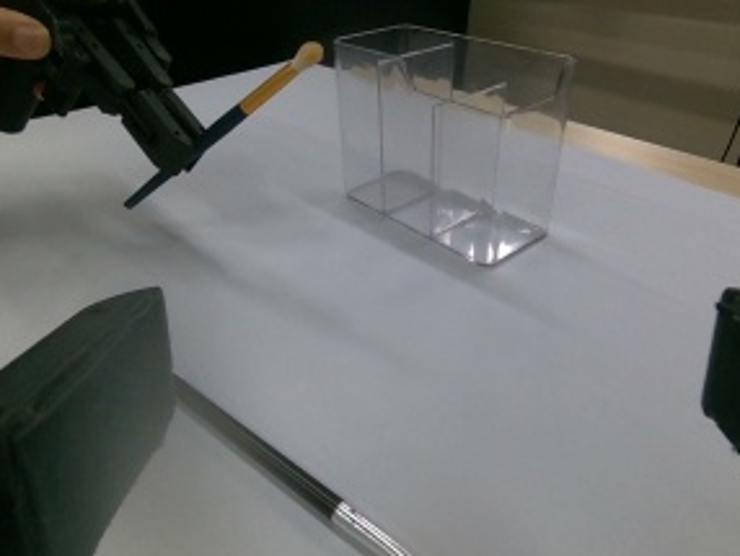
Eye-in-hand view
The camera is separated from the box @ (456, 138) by 27.6 cm.
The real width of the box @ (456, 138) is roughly 13.4 cm.
